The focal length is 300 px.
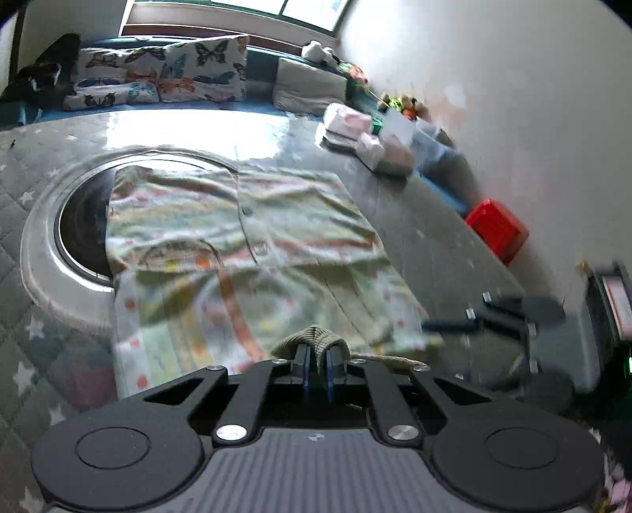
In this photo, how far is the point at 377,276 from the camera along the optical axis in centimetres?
33.1

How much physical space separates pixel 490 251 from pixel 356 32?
9.463 ft

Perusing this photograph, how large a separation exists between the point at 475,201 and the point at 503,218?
493mm

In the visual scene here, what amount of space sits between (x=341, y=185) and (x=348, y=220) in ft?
0.298

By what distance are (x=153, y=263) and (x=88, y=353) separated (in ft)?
0.343

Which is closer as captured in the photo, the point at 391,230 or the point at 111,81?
the point at 391,230

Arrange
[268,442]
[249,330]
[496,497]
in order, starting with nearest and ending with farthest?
[496,497] → [268,442] → [249,330]

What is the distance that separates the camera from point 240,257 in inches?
11.18

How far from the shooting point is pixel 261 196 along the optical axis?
363mm

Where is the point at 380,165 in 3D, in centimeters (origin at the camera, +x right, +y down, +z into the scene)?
(13.0, -23.5, 57.1)

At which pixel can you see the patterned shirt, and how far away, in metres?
[245, 237], 0.305 metres

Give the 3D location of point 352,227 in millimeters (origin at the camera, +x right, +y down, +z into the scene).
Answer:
(45, -68, 384)

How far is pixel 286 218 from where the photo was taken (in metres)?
0.351

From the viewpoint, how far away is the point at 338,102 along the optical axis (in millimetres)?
1970

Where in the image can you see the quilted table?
[24, 186]

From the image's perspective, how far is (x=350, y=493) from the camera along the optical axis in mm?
42

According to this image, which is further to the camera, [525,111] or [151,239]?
[525,111]

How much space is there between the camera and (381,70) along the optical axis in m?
2.069

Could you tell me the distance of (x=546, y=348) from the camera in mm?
184
